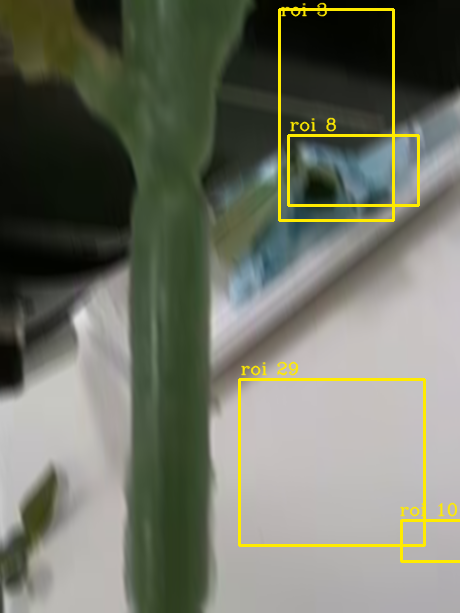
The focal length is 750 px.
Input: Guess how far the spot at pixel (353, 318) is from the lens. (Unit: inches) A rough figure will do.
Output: about 24 inches
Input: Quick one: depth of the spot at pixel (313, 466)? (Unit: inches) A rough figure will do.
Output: about 20 inches
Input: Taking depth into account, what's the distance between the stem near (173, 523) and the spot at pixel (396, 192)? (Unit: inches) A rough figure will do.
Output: about 23 inches
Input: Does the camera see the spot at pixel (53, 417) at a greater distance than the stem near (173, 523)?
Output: yes
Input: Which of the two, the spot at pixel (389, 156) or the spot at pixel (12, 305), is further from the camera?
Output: the spot at pixel (389, 156)
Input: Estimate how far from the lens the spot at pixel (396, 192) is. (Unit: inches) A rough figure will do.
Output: about 25 inches
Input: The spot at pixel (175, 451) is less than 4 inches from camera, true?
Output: yes
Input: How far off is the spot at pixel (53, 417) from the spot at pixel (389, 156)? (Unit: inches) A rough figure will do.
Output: about 17 inches
